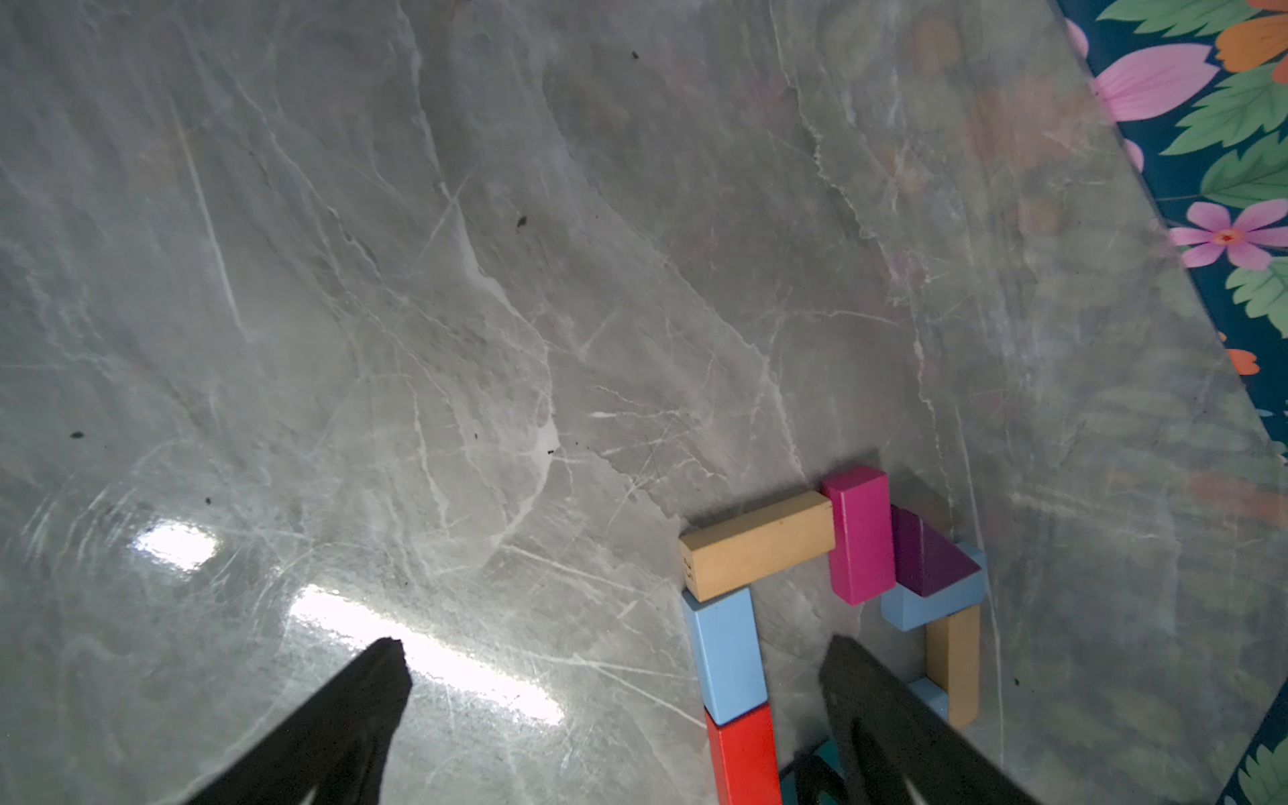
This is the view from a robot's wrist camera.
1. With a dark bar growing down from the image's top, would the red block at column 744, row 759 stay uncovered longer than the light blue block at column 722, row 622?
yes
2. If someone looks at this photo as it is, which side, left or right, should they search for the magenta block at column 861, row 560?
right
